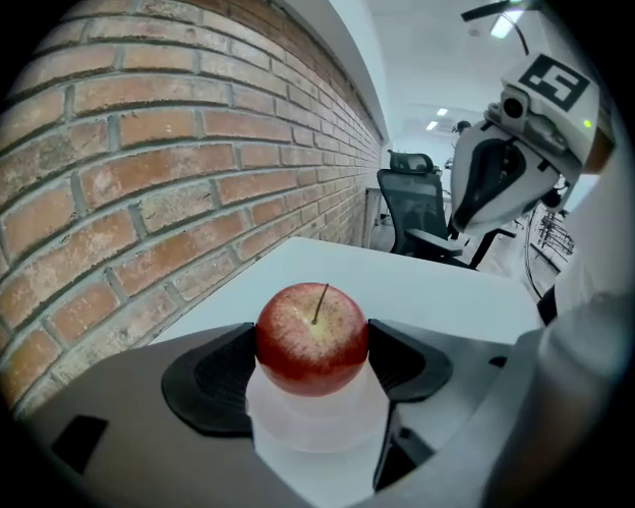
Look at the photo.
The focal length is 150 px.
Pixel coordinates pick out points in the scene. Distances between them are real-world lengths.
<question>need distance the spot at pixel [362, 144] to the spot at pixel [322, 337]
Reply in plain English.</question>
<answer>Close to 133.5 centimeters.</answer>
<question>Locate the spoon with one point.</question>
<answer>I can't spot any spoon.</answer>
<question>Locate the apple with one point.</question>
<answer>[312, 339]</answer>
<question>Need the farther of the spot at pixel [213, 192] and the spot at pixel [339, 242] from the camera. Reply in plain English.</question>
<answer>The spot at pixel [339, 242] is further away.</answer>
